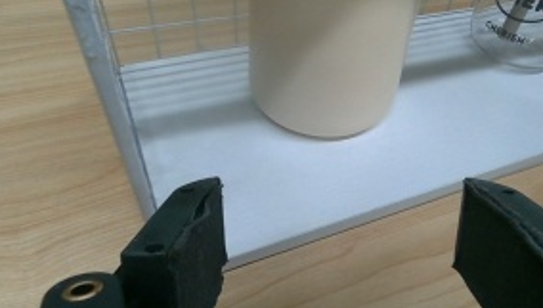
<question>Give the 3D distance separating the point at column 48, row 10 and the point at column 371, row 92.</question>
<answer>26.3 cm.</answer>
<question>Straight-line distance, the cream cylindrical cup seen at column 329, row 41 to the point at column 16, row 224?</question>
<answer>16.9 cm.</answer>
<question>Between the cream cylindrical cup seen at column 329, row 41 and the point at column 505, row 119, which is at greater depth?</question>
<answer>The point at column 505, row 119.</answer>
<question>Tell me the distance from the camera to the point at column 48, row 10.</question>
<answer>33.4 cm.</answer>
